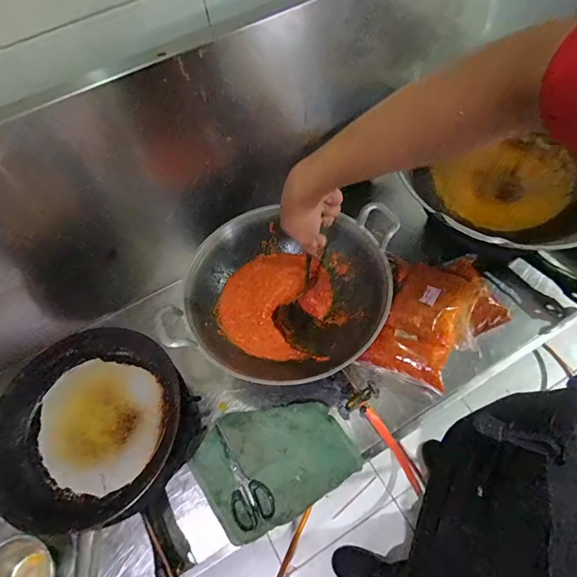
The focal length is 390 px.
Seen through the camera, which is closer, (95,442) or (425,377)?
(95,442)

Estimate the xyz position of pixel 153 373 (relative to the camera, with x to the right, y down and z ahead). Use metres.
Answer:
(-0.244, 0.154, 0.714)

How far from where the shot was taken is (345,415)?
790 millimetres

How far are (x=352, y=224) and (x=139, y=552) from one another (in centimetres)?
71.3

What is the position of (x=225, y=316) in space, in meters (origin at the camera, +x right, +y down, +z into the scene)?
(-0.121, 0.054, 0.765)

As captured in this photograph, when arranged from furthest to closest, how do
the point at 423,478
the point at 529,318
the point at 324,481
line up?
the point at 423,478, the point at 529,318, the point at 324,481

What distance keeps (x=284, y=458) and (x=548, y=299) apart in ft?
2.208

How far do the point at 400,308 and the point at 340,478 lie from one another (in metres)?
0.349

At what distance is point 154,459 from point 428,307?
56.8 centimetres

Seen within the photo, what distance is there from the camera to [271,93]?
86.3 centimetres

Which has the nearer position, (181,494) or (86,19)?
(86,19)

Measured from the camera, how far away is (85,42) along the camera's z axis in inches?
23.91

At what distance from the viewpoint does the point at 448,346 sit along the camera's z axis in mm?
776

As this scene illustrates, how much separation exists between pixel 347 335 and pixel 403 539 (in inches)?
33.92

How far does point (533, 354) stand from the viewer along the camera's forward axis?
4.534 feet

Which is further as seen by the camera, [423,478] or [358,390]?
[423,478]

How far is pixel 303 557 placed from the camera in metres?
1.216

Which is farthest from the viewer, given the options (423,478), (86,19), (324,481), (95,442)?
(423,478)

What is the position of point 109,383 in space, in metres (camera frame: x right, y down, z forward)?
(-0.324, 0.172, 0.714)

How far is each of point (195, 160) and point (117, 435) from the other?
0.646 meters

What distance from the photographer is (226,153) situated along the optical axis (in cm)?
96.7

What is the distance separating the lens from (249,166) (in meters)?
0.992

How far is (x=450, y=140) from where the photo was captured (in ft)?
1.379
